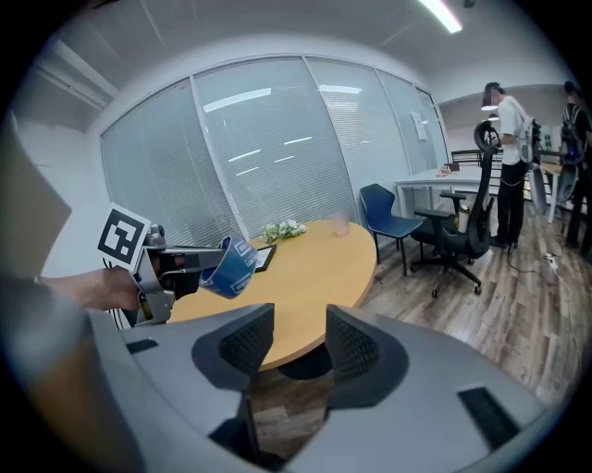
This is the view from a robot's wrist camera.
Between pixel 362,196 and pixel 280,154, which is at greater depth?

Pixel 362,196.

Between pixel 249,236 and pixel 199,268, which is at greater depth?

Pixel 249,236.

Between pixel 287,171 and pixel 232,318, which is at greater depth?

Pixel 287,171.

How much distance lies between pixel 249,236 and pixel 287,171, point to point?

62.6 cm.

If I'm looking through this camera, how far away is pixel 247,355?

7.4 cm.

Based on this photo, what's the distance between pixel 362,196 and pixel 247,355?

144.0 cm.

Tell me the distance between pixel 232,318 and pixel 280,154.

121.9 cm.

